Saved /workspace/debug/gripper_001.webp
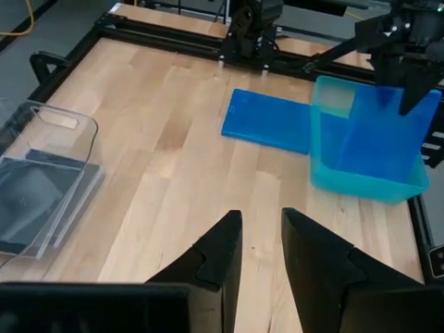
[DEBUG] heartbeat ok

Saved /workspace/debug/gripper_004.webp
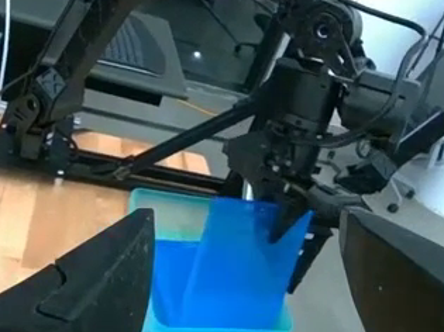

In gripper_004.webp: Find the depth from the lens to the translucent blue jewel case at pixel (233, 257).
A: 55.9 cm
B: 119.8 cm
A
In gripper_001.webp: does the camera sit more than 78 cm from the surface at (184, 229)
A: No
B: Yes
A
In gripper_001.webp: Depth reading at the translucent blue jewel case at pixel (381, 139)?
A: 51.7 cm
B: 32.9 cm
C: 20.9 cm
A
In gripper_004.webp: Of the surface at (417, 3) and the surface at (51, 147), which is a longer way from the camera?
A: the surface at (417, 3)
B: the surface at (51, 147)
A
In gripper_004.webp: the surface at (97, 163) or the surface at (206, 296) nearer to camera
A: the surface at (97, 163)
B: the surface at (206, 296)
B
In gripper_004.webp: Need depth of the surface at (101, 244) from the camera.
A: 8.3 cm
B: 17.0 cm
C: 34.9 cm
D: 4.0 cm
A
